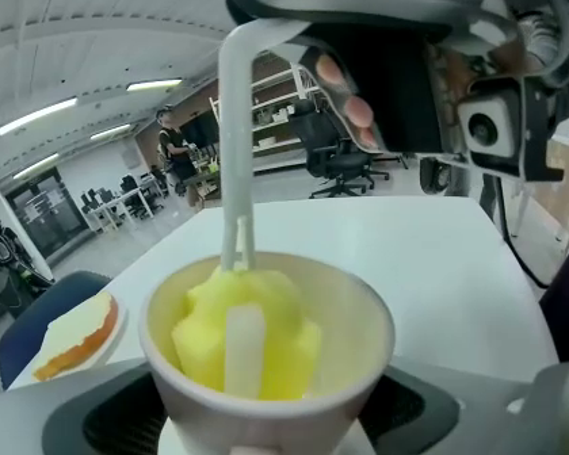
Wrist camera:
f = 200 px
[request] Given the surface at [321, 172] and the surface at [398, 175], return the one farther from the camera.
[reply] the surface at [398, 175]
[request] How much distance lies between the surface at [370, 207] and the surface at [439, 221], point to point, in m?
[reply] 0.11 metres
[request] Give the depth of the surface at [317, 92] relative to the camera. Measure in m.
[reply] 3.76 metres
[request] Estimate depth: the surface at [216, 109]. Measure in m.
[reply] 4.15 metres
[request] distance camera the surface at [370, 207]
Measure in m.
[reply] 0.32 metres
